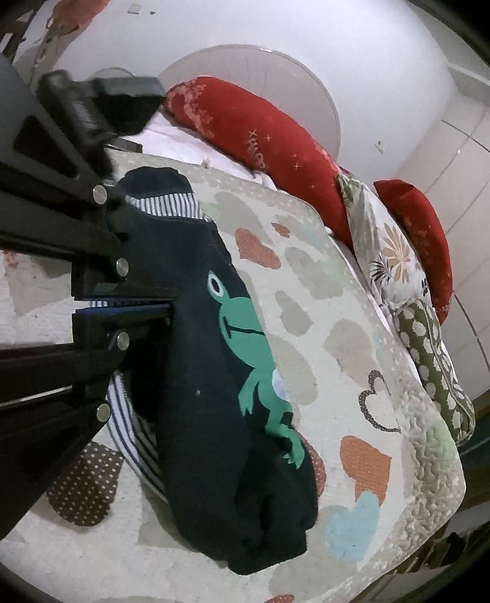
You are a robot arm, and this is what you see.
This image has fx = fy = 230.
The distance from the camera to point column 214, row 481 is 4 inches.
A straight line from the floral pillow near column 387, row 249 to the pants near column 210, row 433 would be 25 inches long.
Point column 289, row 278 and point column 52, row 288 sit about 12 inches from each other.
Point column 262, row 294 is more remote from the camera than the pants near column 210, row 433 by 7 inches.
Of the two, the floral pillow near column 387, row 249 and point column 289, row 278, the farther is the floral pillow near column 387, row 249.
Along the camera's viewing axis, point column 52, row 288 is 6 inches out.
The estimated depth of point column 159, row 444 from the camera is 4 inches.
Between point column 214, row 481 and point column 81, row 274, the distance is 5 inches.
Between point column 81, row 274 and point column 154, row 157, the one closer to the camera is point column 81, row 274.
